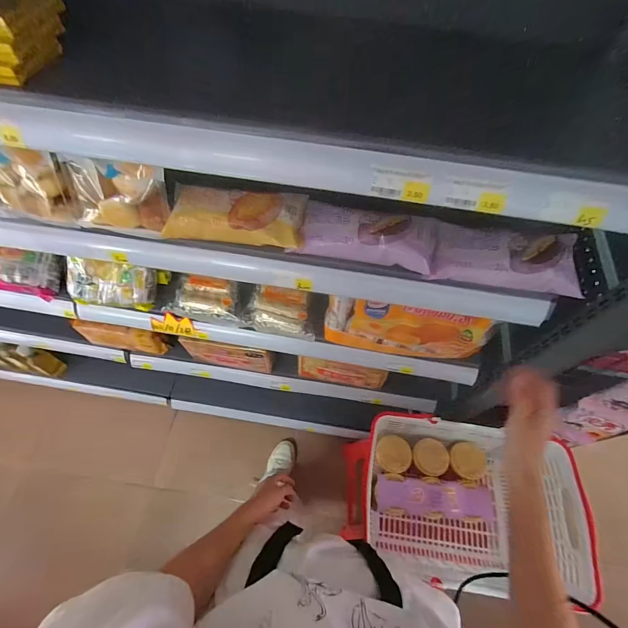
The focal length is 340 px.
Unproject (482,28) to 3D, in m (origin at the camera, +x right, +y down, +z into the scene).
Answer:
(0.313, -0.530, 0.638)

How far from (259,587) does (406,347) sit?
454mm

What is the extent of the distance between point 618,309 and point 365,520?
542mm

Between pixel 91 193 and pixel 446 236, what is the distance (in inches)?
19.87

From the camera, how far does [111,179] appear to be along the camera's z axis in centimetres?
46.3

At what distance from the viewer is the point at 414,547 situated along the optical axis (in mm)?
790

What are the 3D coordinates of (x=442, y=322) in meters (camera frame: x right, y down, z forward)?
(0.221, 0.014, 0.590)

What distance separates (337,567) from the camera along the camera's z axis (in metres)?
0.439

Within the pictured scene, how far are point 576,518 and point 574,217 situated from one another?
25.27 inches

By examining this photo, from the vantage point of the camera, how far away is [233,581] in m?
0.423

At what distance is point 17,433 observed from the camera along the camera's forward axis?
4.575 ft

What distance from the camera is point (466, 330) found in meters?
0.607

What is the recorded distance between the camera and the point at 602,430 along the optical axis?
0.684 meters

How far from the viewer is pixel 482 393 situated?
850 millimetres

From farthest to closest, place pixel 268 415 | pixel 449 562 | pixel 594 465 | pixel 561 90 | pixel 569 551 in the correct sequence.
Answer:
pixel 594 465 → pixel 268 415 → pixel 449 562 → pixel 569 551 → pixel 561 90

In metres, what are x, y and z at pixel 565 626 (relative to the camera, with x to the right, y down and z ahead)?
(0.255, 0.317, 0.349)

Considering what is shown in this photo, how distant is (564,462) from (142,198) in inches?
35.84

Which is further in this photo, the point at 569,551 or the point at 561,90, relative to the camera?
the point at 569,551

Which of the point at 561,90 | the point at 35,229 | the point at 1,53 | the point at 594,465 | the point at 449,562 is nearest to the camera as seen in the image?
the point at 1,53

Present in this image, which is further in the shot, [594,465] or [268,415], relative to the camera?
[594,465]

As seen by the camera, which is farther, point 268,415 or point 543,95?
point 268,415

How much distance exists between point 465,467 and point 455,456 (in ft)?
0.097

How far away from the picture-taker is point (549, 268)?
1.490ft
